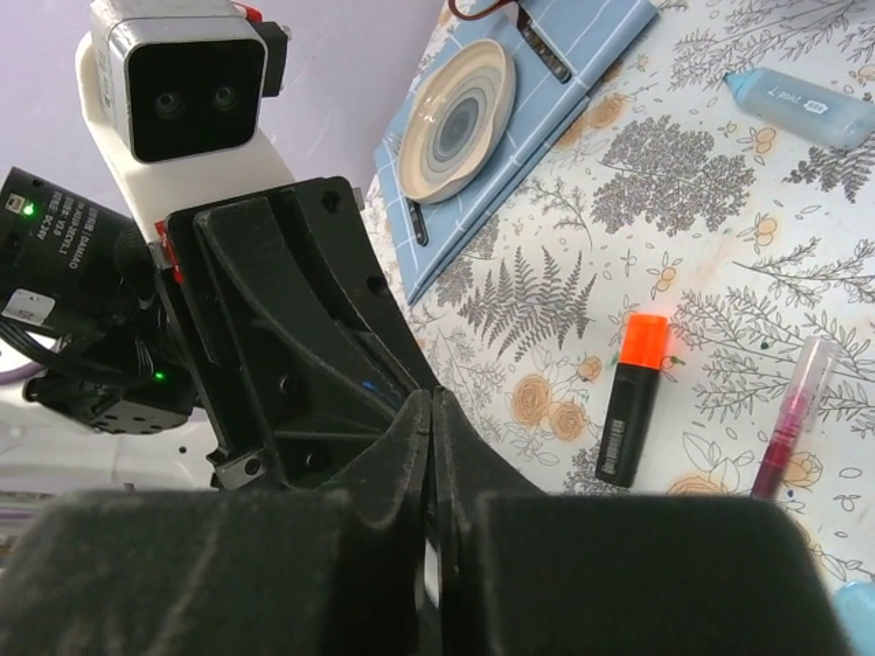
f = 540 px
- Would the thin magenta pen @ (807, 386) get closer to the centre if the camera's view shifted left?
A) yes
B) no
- B)
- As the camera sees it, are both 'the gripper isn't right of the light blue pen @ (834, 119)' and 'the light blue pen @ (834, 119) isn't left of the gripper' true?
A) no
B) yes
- B)
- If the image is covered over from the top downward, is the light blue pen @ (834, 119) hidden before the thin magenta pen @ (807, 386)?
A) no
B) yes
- B)
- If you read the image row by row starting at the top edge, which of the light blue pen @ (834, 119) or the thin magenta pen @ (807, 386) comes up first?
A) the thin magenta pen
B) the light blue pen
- B)
